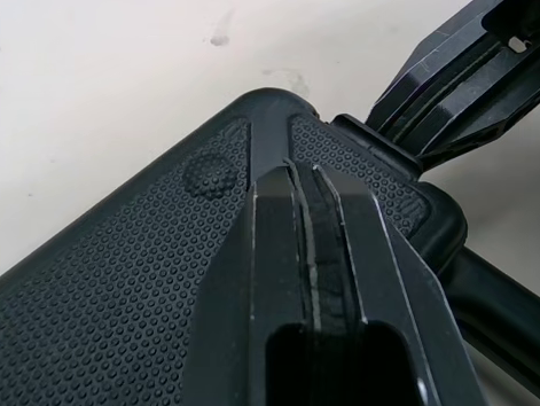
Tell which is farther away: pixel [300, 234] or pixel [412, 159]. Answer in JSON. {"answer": "pixel [412, 159]"}
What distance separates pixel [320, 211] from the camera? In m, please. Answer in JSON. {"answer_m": 0.070}
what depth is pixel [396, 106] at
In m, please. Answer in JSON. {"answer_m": 0.123}
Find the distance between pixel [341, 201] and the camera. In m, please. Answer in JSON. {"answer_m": 0.070}
